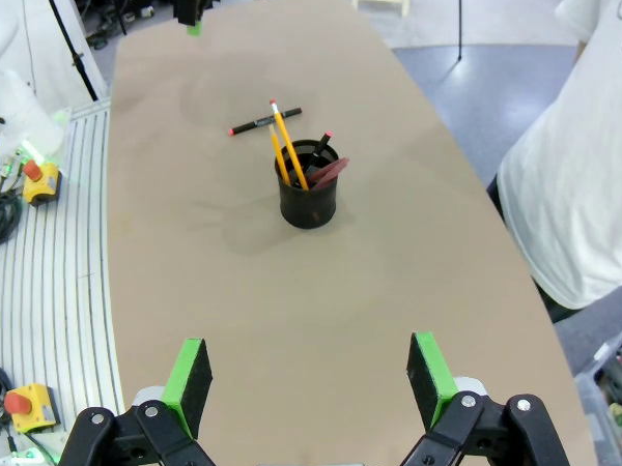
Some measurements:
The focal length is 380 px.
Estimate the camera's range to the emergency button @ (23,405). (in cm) 44.0 centimeters
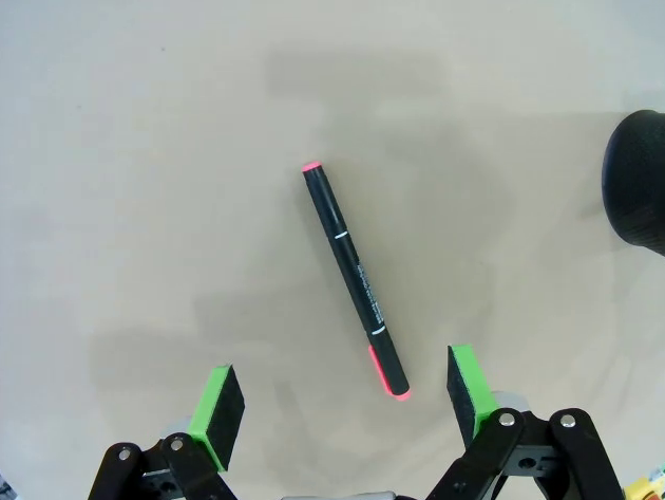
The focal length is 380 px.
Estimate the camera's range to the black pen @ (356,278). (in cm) 17.9 centimeters
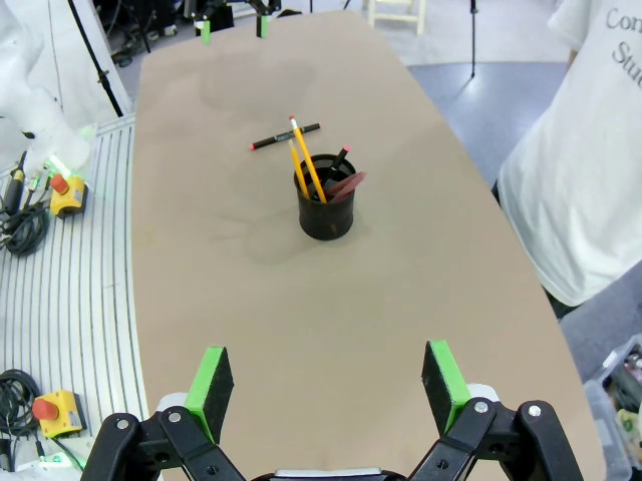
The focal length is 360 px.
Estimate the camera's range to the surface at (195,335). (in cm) 47.5 centimeters
